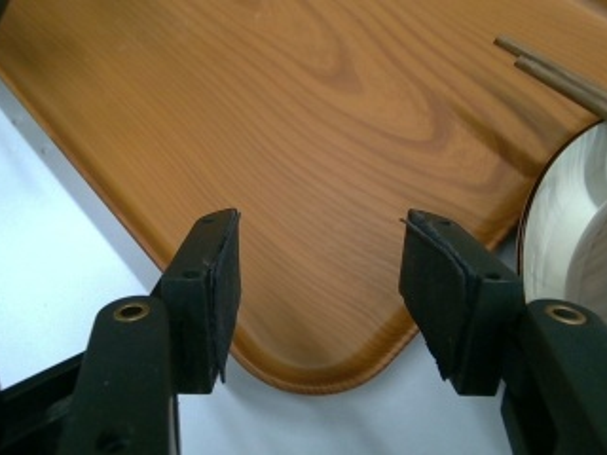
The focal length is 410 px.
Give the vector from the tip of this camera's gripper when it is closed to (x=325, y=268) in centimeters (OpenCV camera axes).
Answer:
(0.4, 0.9, 4.3)

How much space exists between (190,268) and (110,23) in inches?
7.30

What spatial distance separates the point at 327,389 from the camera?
0.416ft

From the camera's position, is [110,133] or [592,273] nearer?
[592,273]

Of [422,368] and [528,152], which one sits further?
[528,152]

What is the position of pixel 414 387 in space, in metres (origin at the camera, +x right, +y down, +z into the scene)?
(0.037, 0.054, 0.141)

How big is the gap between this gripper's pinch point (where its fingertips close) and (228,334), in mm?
37

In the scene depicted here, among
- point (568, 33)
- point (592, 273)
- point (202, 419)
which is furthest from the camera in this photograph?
point (568, 33)

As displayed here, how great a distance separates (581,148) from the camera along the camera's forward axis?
15.6cm

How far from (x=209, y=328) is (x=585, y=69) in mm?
228

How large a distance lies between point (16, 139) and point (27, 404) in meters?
0.153

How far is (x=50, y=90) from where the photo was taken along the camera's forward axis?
0.599ft

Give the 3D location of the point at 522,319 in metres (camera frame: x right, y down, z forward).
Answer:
(0.036, 0.015, 0.070)

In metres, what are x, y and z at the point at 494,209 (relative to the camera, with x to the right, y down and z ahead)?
(0.077, -0.007, 0.171)

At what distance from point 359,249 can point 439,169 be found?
0.052m

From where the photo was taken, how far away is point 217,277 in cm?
7.6

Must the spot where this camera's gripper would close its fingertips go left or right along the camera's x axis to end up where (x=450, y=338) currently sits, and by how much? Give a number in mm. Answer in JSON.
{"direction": "right", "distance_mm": 24}

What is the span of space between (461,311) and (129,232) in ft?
0.377

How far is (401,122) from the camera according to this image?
0.187 meters

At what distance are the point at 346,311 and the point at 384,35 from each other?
5.66 inches

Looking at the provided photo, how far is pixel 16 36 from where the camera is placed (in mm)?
194

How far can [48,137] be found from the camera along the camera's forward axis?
0.568ft

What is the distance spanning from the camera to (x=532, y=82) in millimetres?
202

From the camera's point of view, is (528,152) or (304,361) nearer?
(304,361)

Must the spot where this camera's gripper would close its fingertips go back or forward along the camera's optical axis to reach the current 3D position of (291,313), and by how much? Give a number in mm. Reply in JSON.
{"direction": "forward", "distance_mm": 35}

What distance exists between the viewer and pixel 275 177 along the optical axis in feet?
0.561

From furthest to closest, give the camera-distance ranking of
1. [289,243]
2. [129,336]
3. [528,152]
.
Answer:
[528,152] → [289,243] → [129,336]
